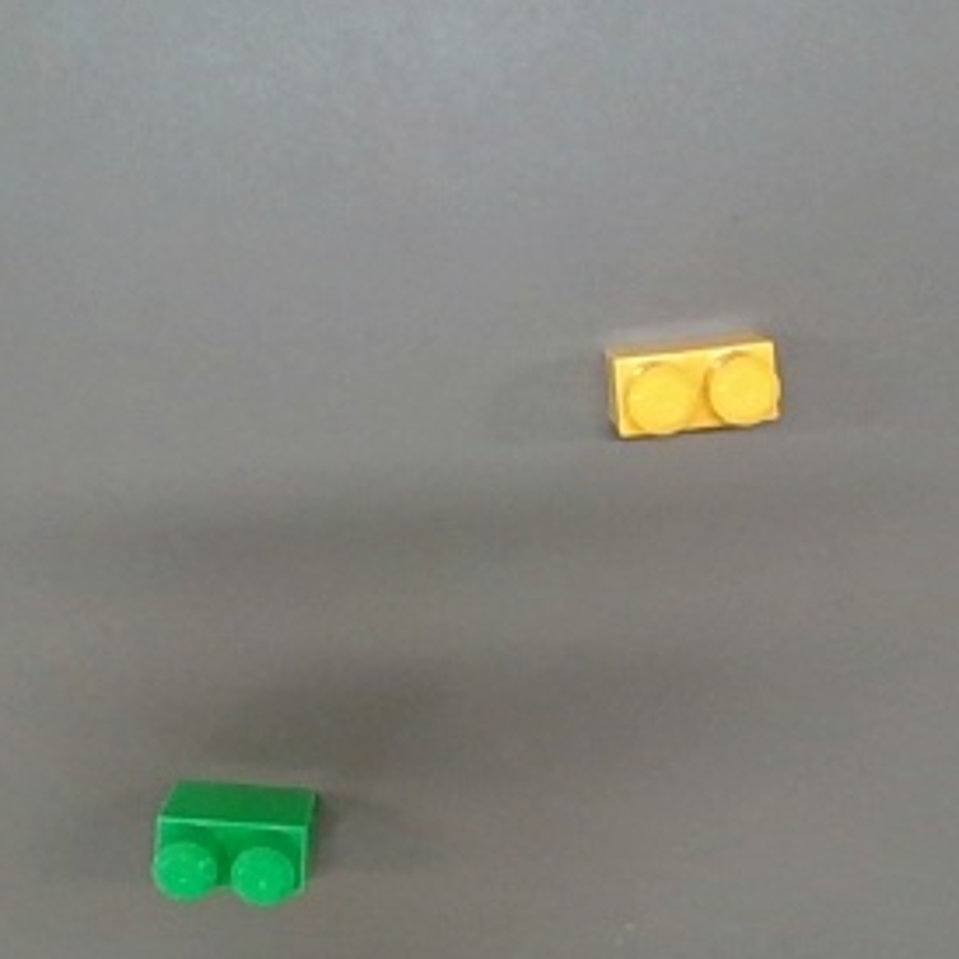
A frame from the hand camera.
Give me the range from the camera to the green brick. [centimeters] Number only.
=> 56.8
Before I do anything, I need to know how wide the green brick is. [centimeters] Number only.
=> 6.6
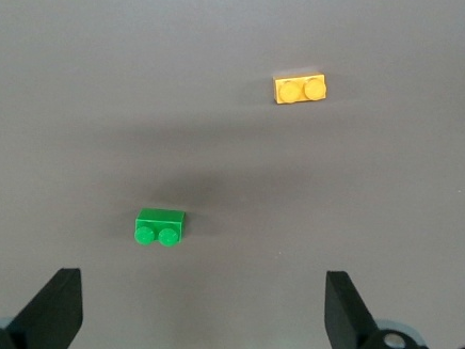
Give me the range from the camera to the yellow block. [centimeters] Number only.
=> 52.3
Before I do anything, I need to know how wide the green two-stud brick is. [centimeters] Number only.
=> 4.7
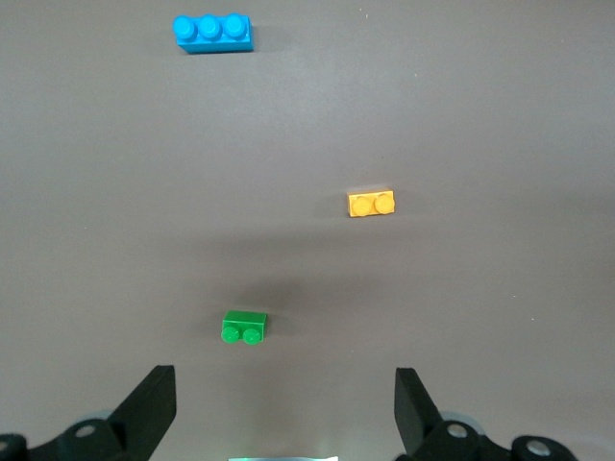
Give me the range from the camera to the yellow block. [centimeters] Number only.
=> 52.4
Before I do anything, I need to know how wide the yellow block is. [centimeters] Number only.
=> 3.2
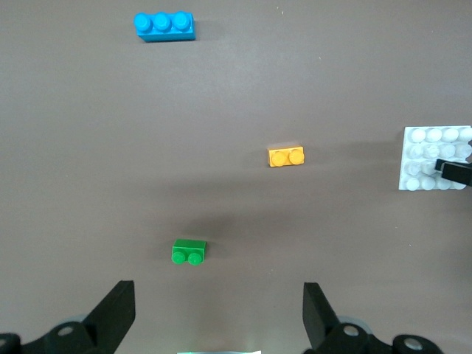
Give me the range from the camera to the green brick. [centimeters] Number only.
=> 56.8
